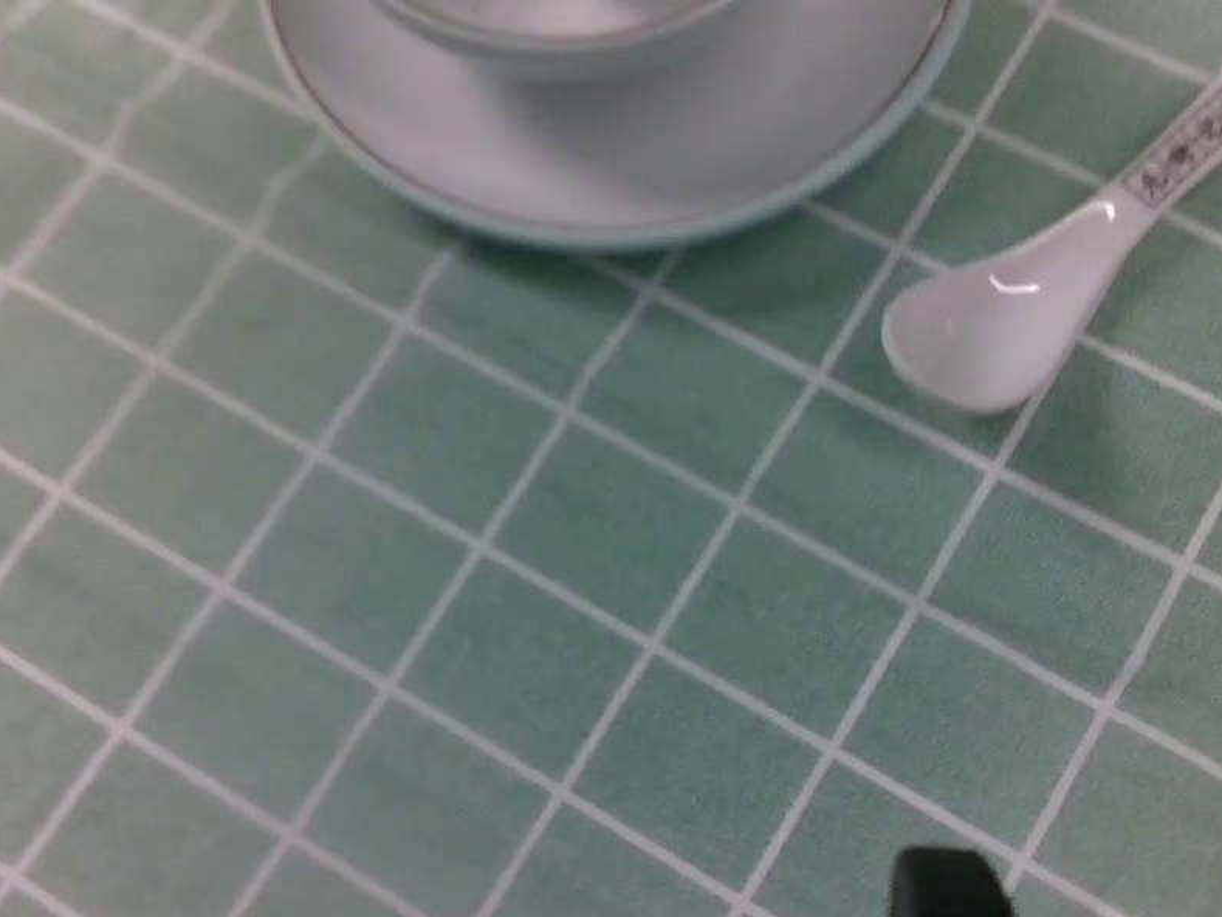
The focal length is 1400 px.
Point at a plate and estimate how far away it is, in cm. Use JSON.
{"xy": [648, 160], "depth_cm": 35.3}
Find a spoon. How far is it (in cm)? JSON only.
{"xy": [985, 327], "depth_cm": 33.1}
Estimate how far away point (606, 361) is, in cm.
34.9
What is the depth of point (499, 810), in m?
0.32
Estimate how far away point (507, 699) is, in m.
0.33
